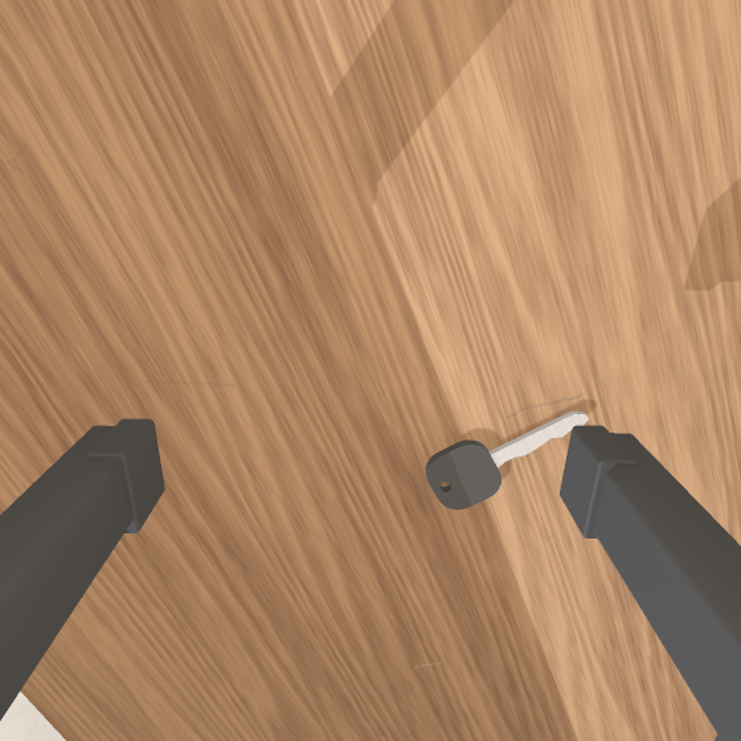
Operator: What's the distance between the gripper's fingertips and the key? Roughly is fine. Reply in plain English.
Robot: About 5 cm.
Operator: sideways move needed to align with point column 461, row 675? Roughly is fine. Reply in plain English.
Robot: From here, 4 cm to the right.
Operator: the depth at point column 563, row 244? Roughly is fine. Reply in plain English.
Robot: Roughly 14 cm from the viewpoint.
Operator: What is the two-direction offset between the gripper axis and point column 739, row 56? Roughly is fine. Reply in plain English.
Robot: 9 cm to the right and 9 cm up.
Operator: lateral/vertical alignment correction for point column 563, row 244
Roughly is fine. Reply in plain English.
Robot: That's 5 cm to the right and 5 cm up.
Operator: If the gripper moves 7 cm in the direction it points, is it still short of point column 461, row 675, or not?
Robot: no
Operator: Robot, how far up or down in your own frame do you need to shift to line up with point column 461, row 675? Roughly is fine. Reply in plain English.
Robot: Approximately 12 cm down.
